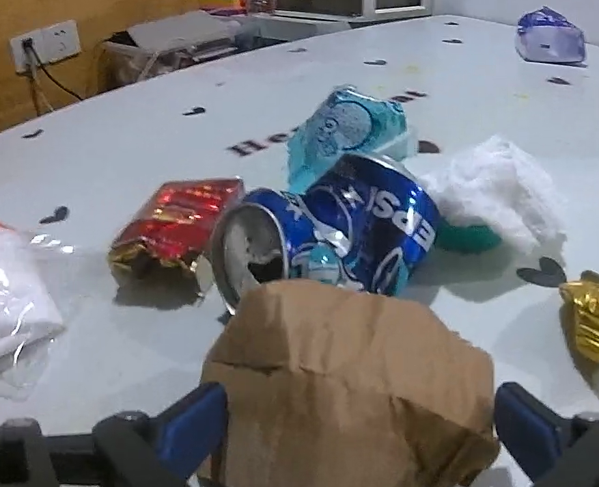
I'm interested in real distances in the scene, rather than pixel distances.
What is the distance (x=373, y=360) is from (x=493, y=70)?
0.569 m

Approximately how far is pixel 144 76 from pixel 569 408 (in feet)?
3.200

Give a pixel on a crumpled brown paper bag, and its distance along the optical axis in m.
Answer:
[355,408], 0.110 m

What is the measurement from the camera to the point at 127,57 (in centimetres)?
101.7

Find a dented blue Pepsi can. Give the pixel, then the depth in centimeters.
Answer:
[355,230], 21.9 centimeters

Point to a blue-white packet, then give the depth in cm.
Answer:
[549,38], 59.8 cm

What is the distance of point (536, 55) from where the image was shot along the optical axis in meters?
0.613

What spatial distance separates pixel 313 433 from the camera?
0.363 ft

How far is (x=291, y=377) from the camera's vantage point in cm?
11.8

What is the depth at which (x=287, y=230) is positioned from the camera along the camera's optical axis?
0.649 ft

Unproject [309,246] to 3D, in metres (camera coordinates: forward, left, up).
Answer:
(0.199, -0.004, -0.001)

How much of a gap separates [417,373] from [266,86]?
503mm

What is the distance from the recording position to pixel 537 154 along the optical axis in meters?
0.366

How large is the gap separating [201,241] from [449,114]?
11.51 inches

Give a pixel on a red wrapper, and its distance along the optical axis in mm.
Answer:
[177,230], 263 mm

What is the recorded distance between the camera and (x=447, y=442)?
4.37 inches

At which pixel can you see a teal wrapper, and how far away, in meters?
(346,135), 0.319 meters

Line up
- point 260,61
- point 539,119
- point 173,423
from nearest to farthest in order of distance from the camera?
point 173,423 < point 539,119 < point 260,61

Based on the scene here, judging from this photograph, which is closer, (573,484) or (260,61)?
(573,484)

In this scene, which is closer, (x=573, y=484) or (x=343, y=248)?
(x=573, y=484)

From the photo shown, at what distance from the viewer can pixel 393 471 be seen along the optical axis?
0.353 feet

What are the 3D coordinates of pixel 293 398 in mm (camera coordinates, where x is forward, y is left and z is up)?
(116, 2, -36)
